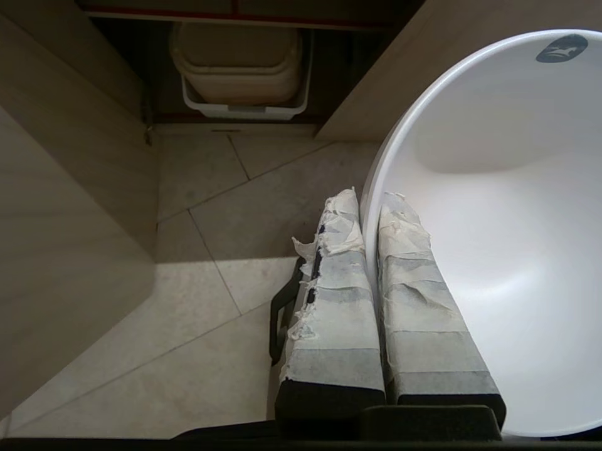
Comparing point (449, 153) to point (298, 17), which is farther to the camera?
point (298, 17)

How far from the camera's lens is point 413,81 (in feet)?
1.980

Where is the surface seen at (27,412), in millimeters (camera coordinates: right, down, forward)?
(-707, 488, 1111)

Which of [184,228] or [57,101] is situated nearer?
[57,101]

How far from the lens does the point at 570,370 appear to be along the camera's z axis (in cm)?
15.3

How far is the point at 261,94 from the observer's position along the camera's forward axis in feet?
2.717

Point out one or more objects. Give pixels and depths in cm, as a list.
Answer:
- dish (559,238): 17.0 cm

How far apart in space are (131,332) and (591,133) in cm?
117.5

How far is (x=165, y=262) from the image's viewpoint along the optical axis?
1128mm

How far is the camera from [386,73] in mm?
566

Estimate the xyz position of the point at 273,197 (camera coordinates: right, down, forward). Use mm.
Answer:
(-74, -77, 1150)

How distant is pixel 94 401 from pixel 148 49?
903 millimetres

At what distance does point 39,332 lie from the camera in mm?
511

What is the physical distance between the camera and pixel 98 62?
67.5cm

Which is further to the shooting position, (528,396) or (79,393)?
(79,393)

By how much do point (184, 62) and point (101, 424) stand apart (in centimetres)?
96.3

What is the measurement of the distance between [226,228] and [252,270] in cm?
13.6

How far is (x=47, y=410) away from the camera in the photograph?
1.114 meters
